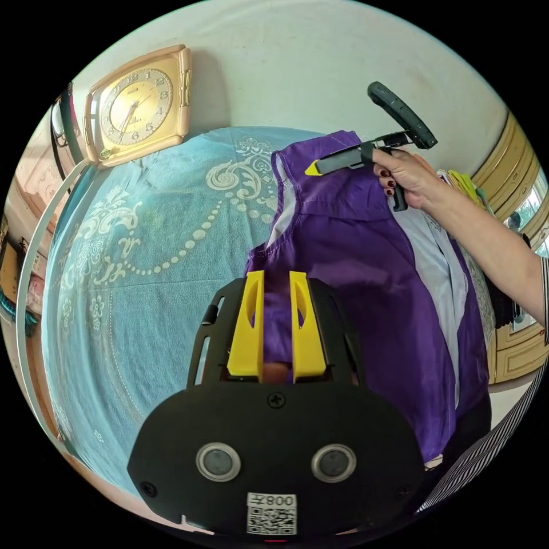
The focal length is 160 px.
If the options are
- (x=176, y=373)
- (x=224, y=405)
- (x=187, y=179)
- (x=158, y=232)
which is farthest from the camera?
(x=187, y=179)

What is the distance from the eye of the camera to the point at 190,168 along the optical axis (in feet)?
0.977

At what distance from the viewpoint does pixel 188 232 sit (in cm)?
23.7

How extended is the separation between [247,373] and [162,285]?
0.209 m

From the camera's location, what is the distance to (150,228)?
229 mm

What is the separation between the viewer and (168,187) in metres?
0.269

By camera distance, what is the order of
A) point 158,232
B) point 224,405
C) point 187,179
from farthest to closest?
point 187,179 > point 158,232 > point 224,405

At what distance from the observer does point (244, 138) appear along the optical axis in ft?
1.236

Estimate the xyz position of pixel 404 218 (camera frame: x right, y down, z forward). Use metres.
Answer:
(0.354, -0.168, 0.341)

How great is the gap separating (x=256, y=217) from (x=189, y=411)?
0.889ft

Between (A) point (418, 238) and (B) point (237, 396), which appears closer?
(B) point (237, 396)

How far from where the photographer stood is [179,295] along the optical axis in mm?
199

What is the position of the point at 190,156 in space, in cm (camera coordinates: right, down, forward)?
(-22.9, -32.7, 31.7)

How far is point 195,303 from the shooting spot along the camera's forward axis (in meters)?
0.198

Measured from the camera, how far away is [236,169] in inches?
12.23

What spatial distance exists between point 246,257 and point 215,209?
11.6 cm

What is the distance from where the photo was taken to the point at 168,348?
170 mm

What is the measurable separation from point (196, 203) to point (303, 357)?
1.015 ft

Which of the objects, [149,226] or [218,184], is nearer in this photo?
[149,226]

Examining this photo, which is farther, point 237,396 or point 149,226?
point 149,226

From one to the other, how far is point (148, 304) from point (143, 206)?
0.218 meters

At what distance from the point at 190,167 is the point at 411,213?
62.4 cm

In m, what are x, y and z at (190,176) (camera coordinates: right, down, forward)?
(-0.192, -0.228, 0.286)
